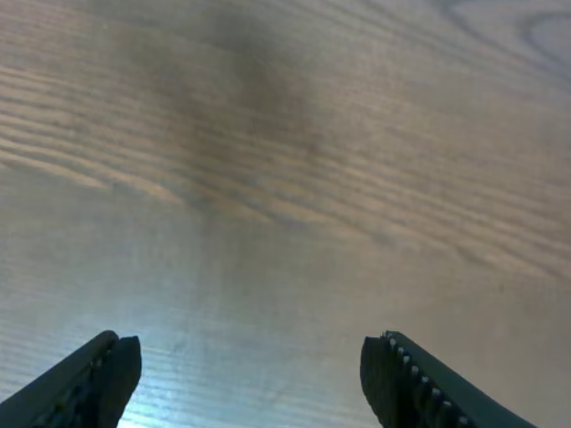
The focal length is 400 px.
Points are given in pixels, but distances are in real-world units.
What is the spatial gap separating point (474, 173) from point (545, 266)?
0.108 metres

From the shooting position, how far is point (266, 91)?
0.350 m

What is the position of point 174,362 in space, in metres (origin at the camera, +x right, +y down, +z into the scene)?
(-0.085, 0.114, 0.301)

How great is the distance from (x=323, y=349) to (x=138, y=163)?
21.2 centimetres

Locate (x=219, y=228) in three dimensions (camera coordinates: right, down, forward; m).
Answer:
(-0.054, 0.012, 0.323)

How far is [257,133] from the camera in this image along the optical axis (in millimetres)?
343

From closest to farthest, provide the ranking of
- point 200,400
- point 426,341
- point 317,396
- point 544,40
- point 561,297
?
point 200,400, point 317,396, point 426,341, point 561,297, point 544,40

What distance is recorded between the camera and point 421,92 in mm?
387

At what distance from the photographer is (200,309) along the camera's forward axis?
0.311 metres

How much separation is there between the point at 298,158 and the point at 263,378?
182 millimetres

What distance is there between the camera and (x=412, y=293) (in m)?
0.356

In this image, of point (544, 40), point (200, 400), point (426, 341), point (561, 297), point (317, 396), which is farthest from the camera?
point (544, 40)

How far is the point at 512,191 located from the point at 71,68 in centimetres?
40.6

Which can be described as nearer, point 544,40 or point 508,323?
point 508,323

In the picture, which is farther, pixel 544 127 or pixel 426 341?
pixel 544 127

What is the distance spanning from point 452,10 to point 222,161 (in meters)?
0.279

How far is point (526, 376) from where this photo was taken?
37.0 centimetres

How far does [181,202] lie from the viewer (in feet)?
1.045

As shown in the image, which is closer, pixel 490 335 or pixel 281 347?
pixel 281 347

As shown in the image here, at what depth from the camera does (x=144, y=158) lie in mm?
316

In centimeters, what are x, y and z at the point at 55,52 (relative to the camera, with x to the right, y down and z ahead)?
(-18.8, -13.1, 31.1)

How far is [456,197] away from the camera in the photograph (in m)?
0.380

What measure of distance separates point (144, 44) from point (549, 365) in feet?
1.485
